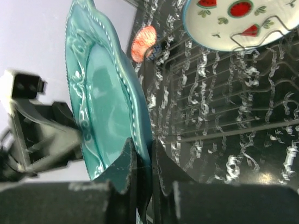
Estimate the camera's range to the watermelon plate located at (249, 10). I need it in cm.
36.7 centimeters
So which is further, the surface at (66, 91) or the surface at (130, 195)?
the surface at (66, 91)
Find the depth of the surface at (287, 71). I need it in cm.
39.6 centimeters
For this image, determine the depth of the surface at (228, 66). I need it in cm.
49.1 centimeters
Compare the surface at (244, 53) with the surface at (61, 115): which one is closer to the camera?
the surface at (61, 115)
Report the depth value at the surface at (8, 180). I need it in cm.
32.9 centimeters
